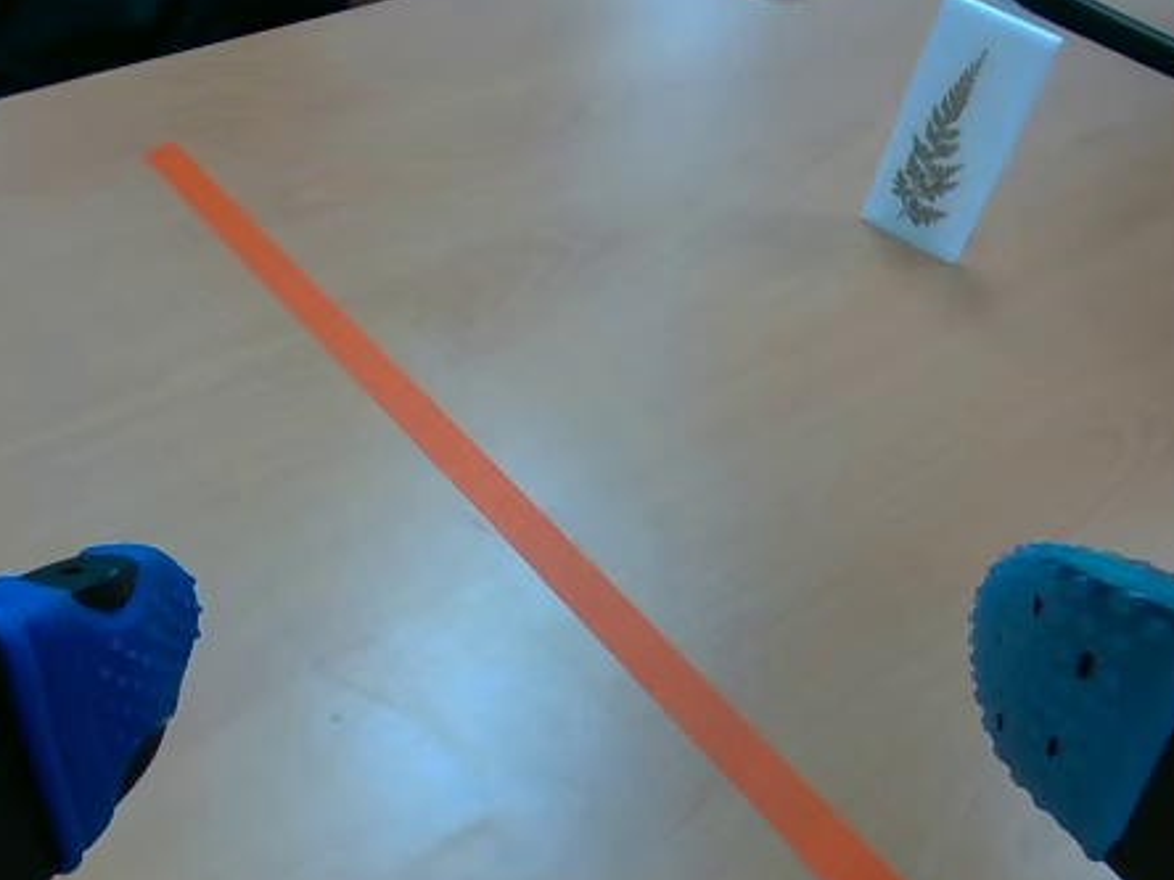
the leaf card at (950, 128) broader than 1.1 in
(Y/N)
Y

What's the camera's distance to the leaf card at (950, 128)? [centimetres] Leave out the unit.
48.7

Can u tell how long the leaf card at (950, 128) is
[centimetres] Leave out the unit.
11.5

